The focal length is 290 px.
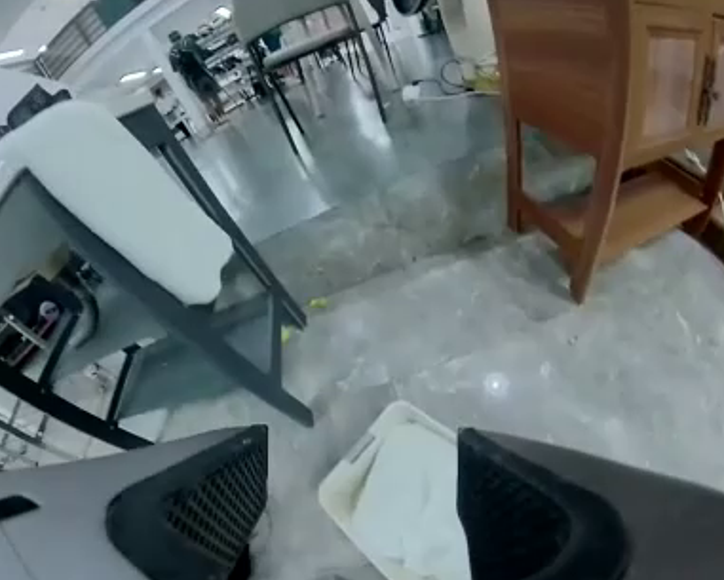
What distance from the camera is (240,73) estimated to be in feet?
14.83

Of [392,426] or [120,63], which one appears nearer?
[392,426]

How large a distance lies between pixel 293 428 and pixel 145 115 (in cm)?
81.2

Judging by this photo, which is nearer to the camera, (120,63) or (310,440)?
(310,440)

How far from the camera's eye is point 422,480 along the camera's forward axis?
1.626 feet

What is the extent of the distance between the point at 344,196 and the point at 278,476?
0.80 meters

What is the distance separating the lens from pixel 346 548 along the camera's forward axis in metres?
0.49

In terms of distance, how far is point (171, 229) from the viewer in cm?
37.4

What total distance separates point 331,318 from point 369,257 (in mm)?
237

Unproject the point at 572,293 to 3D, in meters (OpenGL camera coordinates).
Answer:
(0.576, -0.011, -0.688)

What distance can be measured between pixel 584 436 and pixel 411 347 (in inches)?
18.68

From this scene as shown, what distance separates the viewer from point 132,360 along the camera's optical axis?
834mm

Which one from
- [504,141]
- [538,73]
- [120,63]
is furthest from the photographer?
[120,63]

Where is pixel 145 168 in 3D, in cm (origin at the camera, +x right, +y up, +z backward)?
(-31.4, 17.8, -33.6)

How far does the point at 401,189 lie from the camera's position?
0.79 metres

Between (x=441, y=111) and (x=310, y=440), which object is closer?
(x=310, y=440)

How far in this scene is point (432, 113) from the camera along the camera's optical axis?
1083 mm

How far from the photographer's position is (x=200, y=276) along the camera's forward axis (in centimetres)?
41.4

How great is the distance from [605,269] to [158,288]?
3.516 feet

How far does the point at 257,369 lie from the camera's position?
573mm

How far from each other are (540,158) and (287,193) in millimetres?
858

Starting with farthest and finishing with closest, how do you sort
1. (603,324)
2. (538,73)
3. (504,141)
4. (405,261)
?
(405,261), (504,141), (603,324), (538,73)

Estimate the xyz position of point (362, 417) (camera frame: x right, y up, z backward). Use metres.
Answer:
(0.002, -0.323, -0.691)
